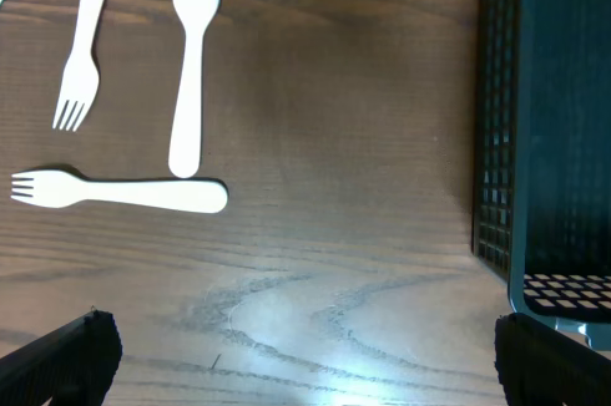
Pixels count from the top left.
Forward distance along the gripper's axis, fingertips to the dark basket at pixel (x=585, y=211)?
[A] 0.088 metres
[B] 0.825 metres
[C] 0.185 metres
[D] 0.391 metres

C

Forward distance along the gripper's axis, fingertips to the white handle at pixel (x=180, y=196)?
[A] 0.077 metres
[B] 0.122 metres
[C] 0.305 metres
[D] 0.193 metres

D

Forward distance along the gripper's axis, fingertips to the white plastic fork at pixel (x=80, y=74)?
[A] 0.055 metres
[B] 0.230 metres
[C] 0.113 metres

B

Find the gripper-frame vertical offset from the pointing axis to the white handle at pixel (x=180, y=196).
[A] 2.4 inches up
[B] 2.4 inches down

B

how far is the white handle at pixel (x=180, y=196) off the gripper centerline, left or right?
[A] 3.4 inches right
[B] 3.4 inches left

B

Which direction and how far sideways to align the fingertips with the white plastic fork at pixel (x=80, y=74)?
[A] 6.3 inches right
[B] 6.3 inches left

B

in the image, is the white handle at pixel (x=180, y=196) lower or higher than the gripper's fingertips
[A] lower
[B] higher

B

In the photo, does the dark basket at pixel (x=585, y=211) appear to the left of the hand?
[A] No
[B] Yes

A

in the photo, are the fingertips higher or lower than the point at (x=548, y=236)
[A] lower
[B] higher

A

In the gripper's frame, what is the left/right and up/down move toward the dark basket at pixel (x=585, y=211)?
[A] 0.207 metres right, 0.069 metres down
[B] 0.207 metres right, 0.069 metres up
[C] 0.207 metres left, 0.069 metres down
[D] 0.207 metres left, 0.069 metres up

A

